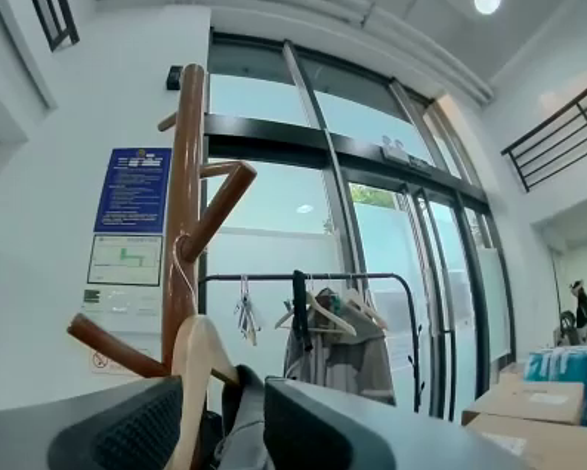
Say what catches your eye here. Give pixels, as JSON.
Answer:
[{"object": "hanger", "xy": [189, 385]}]

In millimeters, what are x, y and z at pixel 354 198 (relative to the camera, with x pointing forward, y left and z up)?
(1702, -447, 266)

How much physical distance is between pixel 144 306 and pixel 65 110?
4.053ft

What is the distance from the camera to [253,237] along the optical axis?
129.2 cm

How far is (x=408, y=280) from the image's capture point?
65.48 inches

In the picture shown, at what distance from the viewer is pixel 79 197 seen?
65.7cm

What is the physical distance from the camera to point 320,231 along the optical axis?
1510mm

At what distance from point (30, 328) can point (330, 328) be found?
1169 millimetres

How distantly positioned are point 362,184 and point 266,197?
81.0 centimetres

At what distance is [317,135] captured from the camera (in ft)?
5.511

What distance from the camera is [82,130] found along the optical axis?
29.87 inches

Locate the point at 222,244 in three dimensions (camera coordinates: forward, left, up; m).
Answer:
(1.192, 0.388, -0.050)

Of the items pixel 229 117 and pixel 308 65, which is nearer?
pixel 229 117

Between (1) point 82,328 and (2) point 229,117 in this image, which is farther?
(2) point 229,117

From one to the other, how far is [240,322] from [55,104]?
163.0 cm

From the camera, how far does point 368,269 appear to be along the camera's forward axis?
5.004 ft

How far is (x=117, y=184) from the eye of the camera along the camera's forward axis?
2.446 feet

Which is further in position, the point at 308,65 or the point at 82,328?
the point at 308,65
